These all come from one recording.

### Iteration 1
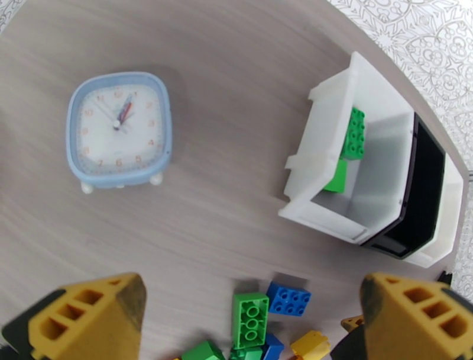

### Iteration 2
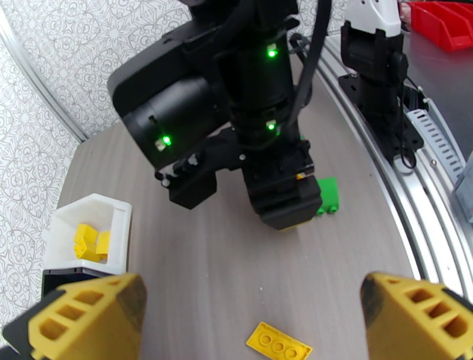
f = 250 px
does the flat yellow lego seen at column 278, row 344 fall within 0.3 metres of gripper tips Yes
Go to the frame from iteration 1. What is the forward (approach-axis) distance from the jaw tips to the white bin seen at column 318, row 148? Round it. Approx. 0.15 metres
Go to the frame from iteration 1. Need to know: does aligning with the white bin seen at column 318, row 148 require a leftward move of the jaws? No
